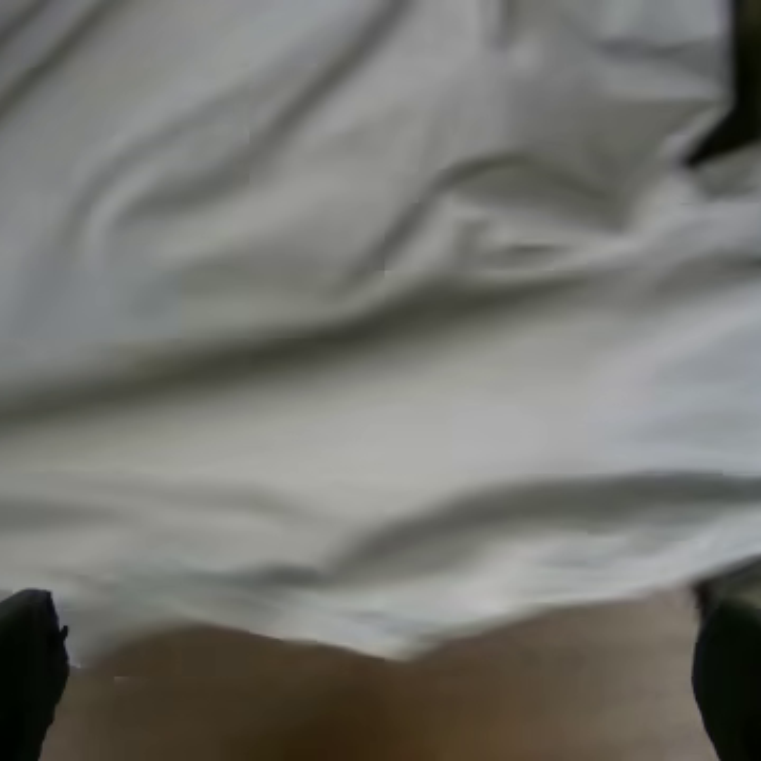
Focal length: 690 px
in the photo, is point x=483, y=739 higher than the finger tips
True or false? False.
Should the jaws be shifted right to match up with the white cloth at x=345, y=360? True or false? False.
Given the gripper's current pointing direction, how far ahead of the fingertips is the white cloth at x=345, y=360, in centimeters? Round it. 22 centimeters.
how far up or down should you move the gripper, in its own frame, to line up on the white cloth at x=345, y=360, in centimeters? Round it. Down: 5 centimeters.
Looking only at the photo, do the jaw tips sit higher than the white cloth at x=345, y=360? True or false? False.
